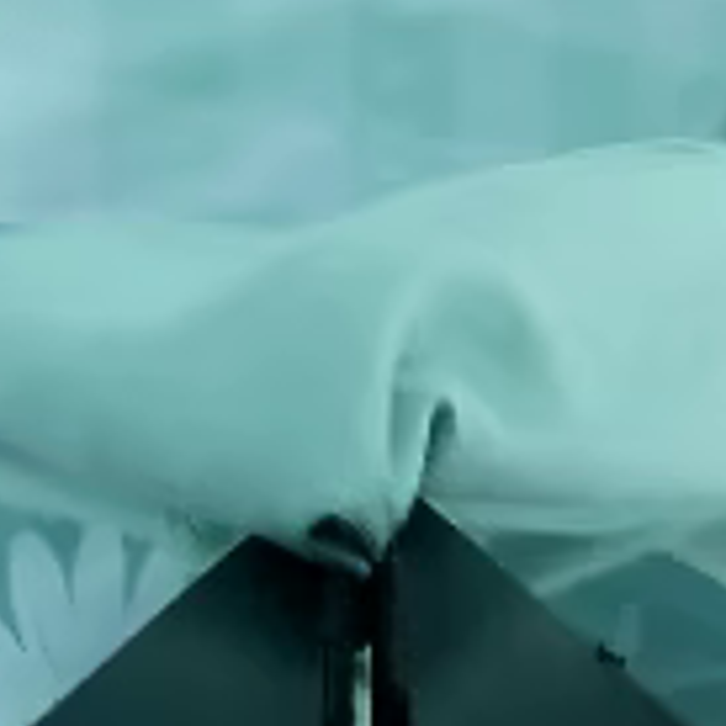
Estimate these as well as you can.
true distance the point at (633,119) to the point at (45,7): 8.2in
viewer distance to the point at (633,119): 17.1in
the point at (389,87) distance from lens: 14.9in
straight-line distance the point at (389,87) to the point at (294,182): 1.9in
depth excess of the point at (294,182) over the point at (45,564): 2.0in
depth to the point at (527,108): 16.1in
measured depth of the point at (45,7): 12.6in
